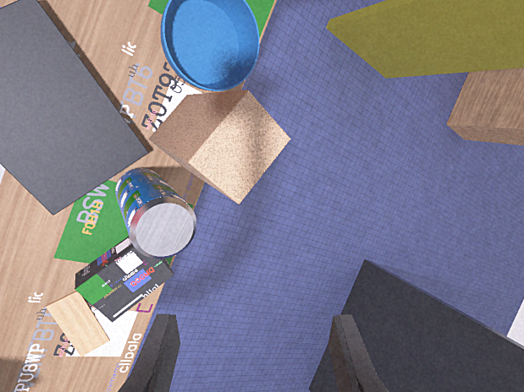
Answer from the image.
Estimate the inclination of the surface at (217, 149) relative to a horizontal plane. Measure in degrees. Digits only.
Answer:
0
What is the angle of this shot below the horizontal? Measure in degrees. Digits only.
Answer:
57
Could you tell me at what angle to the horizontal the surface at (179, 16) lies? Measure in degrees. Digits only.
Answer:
0
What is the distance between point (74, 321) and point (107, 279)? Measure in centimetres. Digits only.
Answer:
8.0
